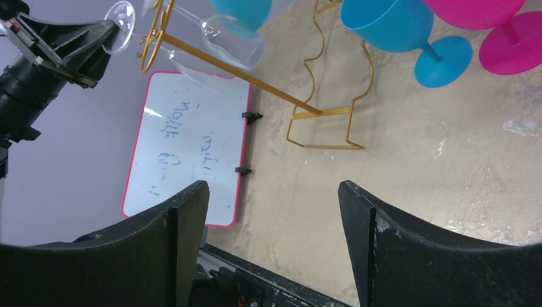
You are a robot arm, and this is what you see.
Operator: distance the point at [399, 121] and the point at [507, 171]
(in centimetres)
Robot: 15.4 centimetres
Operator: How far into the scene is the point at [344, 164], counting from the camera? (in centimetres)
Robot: 48.0 centimetres
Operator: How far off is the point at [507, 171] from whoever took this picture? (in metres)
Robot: 0.295 metres
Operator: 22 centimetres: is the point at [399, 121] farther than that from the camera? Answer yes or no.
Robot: Yes
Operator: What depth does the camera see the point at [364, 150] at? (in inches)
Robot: 17.9 inches
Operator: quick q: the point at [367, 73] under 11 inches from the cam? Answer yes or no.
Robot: No
